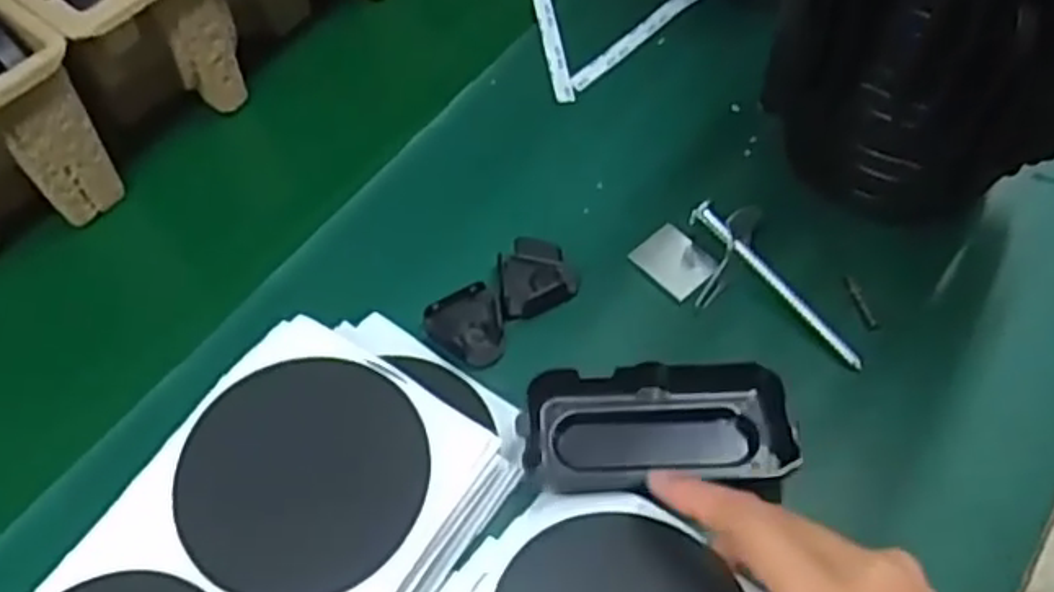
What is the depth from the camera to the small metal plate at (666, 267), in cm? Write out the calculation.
Edge pixels: (648, 237), (703, 285)
Physical size across the view ≈ 3.5 cm
Apparent size = √((703 - 648)² + (285 - 237)²) = 73 px
Focal length ≈ 910 px
Depth = focal length × physical size / apparent size = 910 × 3.5 / 73 = 43.6 cm
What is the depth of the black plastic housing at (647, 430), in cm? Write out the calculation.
Edge pixels: (528, 425), (794, 432)
Physical size across the view ≈ 11.2 cm
Apparent size = √((794 - 528)² + (432 - 425)²) = 266 px
Depth = focal length × physical size / apparent size = 910 × 11.2 / 266 = 38.3 cm
